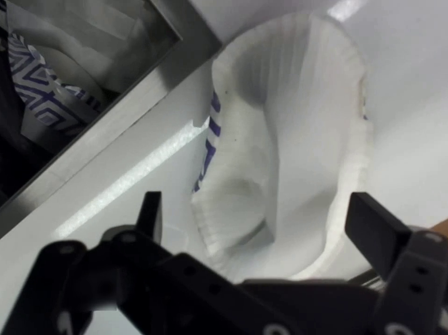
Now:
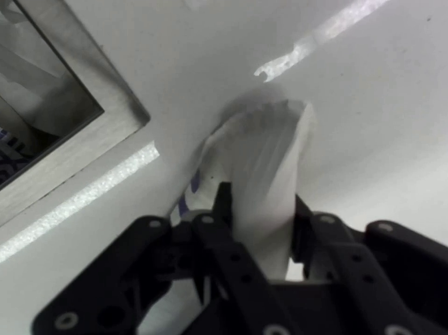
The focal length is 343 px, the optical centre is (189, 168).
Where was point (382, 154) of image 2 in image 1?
[443, 59]
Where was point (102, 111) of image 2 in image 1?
[180, 41]
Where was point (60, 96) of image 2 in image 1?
[127, 57]
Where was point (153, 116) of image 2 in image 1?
[224, 41]
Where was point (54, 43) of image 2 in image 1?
out of view
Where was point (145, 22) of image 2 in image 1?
out of view
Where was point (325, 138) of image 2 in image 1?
[385, 48]
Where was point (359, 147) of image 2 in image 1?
[419, 54]
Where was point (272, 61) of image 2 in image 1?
out of view
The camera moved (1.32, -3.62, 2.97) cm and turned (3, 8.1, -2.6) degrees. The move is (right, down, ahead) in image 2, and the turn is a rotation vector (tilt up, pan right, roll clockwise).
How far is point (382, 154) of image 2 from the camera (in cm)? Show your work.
Same point in image 1: (443, 59)
Lens distortion: small
With the camera's turn undone = (443, 59) rotated by (-3, -8.1, 2.6) degrees = (376, 96)
Parallax in y = 96 - 154 = -58 px
Pixels from centre = 96 - 168 = -72 px
Depth = (focal length * move down - pixels from centre * move ahead) / parallax = (343 * (-3.62) - (-72) * 2.97) / (-58) = (-1241.66 - (-213.84)) / (-58) = -1027.82 / (-58) = 17.7 cm
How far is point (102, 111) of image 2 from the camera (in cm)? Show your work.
Same point in image 1: (180, 41)
Lens distortion: small
With the camera's turn undone = (180, 41) rotated by (-3, -8.1, 2.6) degrees = (137, 58)
Parallax in y = 58 - 111 = -53 px
Pixels from centre = 58 - 168 = -110 px
Depth = (focal length * move down - pixels from centre * move ahead) / parallax = (343 * (-3.62) - (-110) * 2.97) / (-53) = (-1241.66 - (-326.7)) / (-53) = -914.96 / (-53) = 17.3 cm
